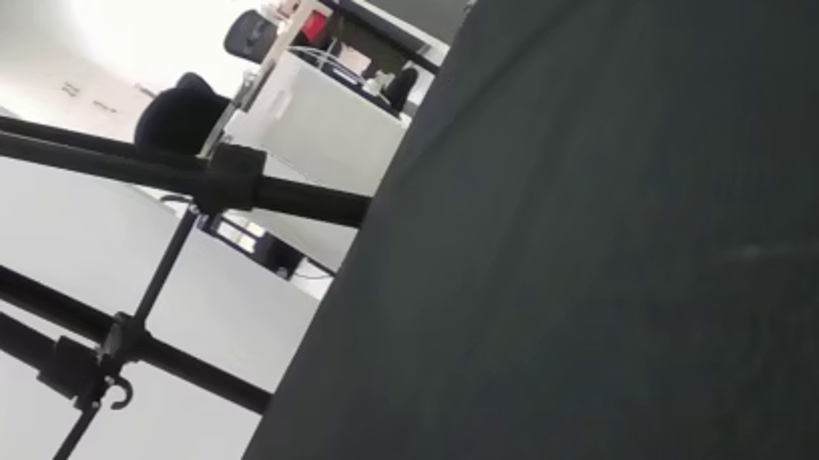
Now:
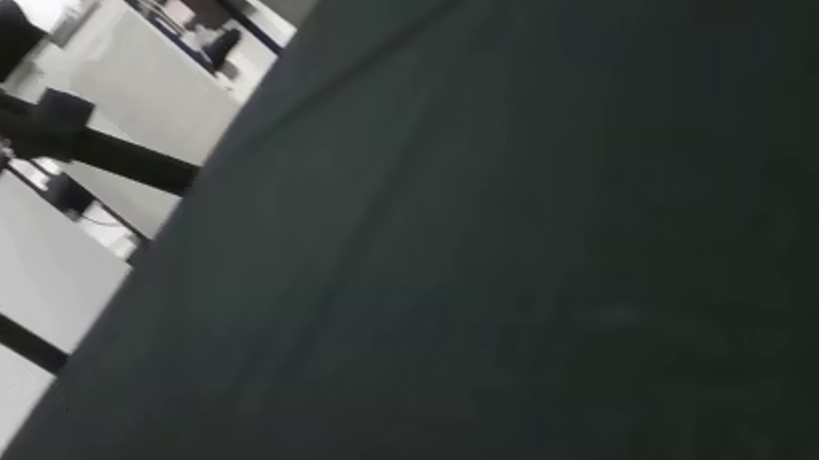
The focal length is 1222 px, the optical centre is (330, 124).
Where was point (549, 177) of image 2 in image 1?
[683, 139]
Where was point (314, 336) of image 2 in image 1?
[483, 331]
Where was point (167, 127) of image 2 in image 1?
[357, 172]
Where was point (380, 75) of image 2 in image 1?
[526, 75]
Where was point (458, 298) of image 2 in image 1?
[608, 269]
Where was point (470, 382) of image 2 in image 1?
[624, 346]
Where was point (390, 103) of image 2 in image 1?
[536, 99]
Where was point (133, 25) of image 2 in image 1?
[310, 78]
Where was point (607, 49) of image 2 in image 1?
[729, 5]
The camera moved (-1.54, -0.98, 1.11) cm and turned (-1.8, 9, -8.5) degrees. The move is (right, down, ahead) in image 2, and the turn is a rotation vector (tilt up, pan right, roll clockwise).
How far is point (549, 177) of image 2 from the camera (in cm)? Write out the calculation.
Same point in image 1: (683, 139)
Lens distortion: small
With the camera's turn undone = (683, 139) rotated by (1.8, -9, 8.5) degrees = (480, 137)
Shift in x = 480 - 549 = -69 px
Pixels from centre = 480 - 330 = 150 px
Depth = (focal length * move right - pixels from centre * move ahead) / shift = (1222 * (-1.54) - 150 * 1.11) / (-69) = (-1881.88 - 166.5) / (-69) = -2048.38 / (-69) = 29.7 cm
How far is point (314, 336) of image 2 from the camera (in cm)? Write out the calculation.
Same point in image 1: (483, 331)
Lens distortion: small
With the camera's turn undone = (483, 331) rotated by (1.8, -9, 8.5) degrees = (262, 297)
Shift in x = 262 - 314 = -52 px
Pixels from centre = 262 - 330 = -68 px
Depth = (focal length * move right - pixels from centre * move ahead) / shift = (1222 * (-1.54) - (-68) * 1.11) / (-52) = (-1881.88 - (-75.48)) / (-52) = -1806.4 / (-52) = 34.7 cm
